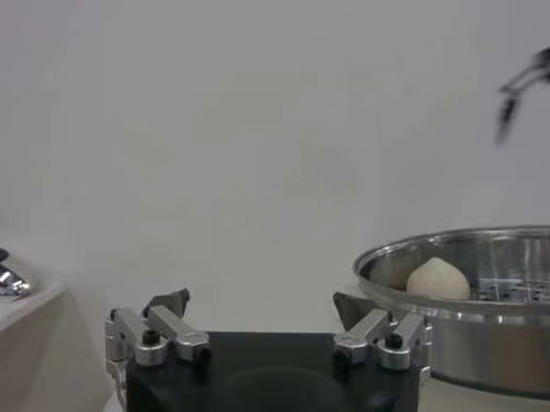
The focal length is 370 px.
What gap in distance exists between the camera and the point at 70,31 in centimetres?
62.2

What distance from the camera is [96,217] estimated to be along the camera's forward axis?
2.162 feet

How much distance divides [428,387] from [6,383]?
0.773 m

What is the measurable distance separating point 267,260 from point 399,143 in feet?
1.040

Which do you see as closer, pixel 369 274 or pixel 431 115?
pixel 369 274

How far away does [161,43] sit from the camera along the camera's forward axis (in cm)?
63.0

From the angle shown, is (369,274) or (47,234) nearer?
(369,274)

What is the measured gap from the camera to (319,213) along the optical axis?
67.9cm

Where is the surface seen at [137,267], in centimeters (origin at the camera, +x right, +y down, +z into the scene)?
(-25.8, 11.4, 67.1)

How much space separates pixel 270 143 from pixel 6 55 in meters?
0.501

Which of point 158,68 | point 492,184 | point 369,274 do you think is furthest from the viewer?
point 492,184

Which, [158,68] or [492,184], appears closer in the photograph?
[158,68]

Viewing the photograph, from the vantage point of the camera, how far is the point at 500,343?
0.293 metres

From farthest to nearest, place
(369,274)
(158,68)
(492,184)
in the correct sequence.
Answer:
(492,184) > (158,68) > (369,274)

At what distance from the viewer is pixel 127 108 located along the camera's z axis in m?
0.640

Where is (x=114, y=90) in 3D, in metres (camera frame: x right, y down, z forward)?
(-0.286, -0.206, 0.636)

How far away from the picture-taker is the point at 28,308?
22.18 inches

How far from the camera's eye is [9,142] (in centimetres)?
64.0

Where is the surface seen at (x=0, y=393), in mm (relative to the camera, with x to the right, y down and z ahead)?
(-541, 370, 680)

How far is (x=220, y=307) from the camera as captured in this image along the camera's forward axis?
68.8cm

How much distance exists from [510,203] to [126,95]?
2.400ft

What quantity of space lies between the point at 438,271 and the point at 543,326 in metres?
0.205

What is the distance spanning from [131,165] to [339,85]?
397 mm
